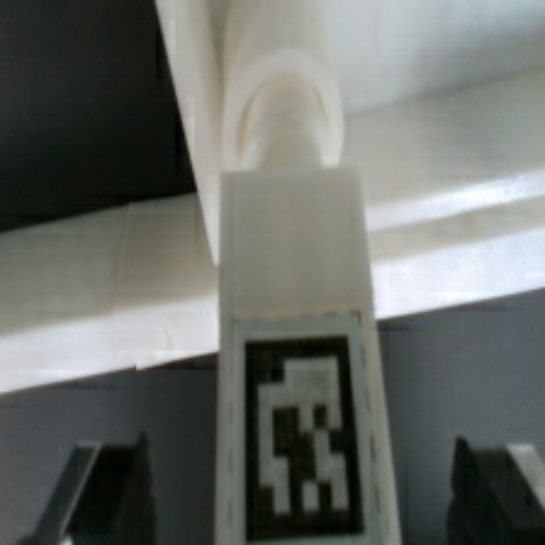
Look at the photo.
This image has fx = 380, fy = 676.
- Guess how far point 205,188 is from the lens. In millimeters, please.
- 109 millimeters
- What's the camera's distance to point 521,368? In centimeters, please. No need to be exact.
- 22 centimeters
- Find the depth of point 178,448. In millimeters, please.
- 245 millimeters
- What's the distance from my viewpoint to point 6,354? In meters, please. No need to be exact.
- 0.14 meters
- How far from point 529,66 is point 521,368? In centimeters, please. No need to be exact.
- 13 centimeters
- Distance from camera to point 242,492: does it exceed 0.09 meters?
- nope
